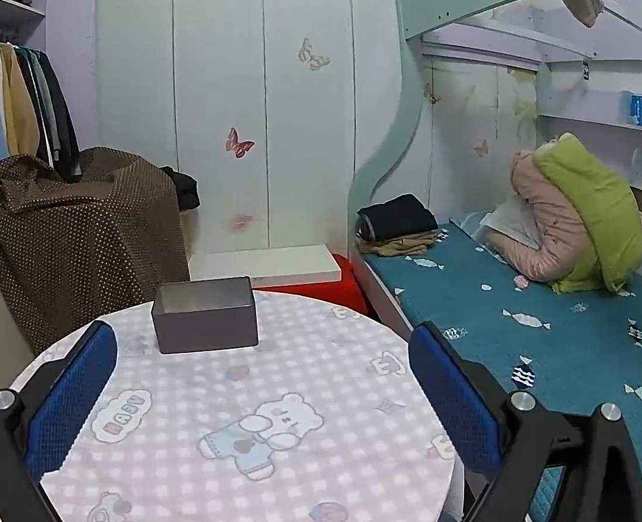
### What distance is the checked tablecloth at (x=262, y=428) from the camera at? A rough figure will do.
The depth is 36 centimetres.

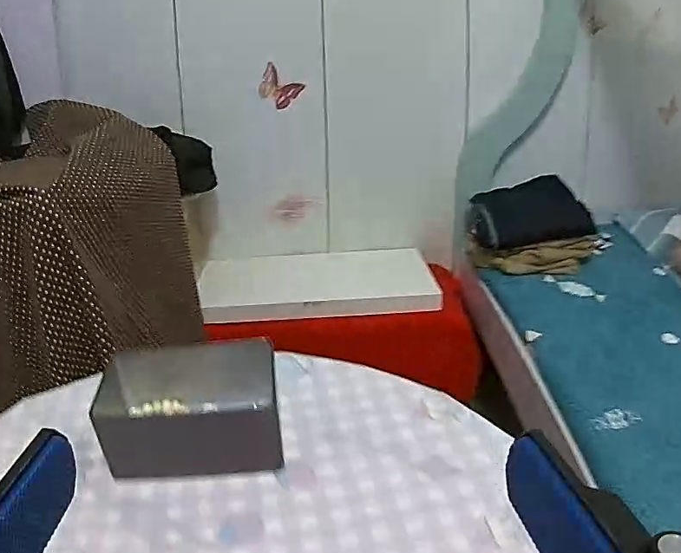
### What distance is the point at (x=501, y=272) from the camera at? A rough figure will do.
The depth is 132 centimetres.

